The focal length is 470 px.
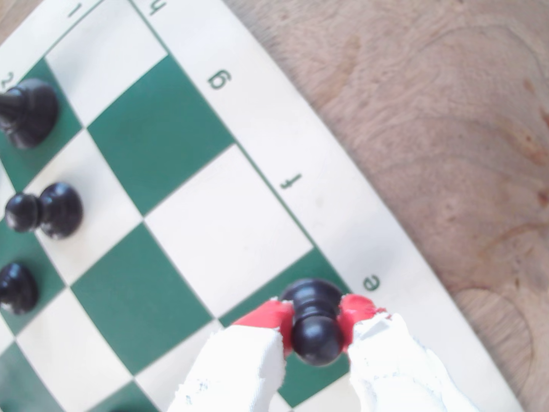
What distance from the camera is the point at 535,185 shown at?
12.8 cm

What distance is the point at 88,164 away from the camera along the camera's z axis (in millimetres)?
141

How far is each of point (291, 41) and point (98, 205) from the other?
0.08 metres

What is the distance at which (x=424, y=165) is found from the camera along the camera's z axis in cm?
13.2

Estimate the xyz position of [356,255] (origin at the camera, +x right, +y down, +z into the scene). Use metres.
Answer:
(0.023, 0.014, 0.133)

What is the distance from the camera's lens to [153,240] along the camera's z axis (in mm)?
139

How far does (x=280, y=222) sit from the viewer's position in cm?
13.5

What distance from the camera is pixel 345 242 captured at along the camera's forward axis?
0.13m

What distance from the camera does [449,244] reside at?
131mm

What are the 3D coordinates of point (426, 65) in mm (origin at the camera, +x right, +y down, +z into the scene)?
(46, -43, 132)

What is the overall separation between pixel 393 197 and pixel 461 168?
0.076 feet

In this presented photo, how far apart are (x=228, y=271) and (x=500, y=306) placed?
85 millimetres

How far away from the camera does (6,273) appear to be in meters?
0.14

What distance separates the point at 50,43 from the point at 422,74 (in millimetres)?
129

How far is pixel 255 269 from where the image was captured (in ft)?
0.45

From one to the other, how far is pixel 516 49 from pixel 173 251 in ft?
0.42

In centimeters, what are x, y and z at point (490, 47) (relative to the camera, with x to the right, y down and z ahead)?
(6.9, -5.2, 12.9)

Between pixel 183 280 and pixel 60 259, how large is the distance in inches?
1.79
